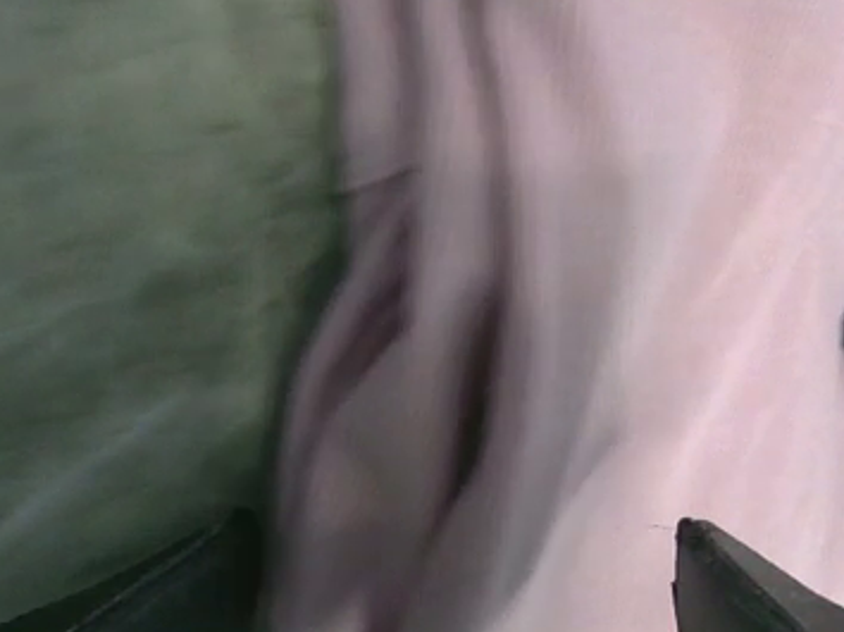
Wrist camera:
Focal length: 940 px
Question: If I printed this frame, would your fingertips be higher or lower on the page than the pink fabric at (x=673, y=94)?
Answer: Lower

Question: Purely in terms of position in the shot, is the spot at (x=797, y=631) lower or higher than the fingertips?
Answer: Lower

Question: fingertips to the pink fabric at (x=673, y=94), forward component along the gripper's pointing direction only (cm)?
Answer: About 4.2 centimetres

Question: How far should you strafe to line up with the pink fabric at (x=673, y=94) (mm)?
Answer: Right 32 millimetres

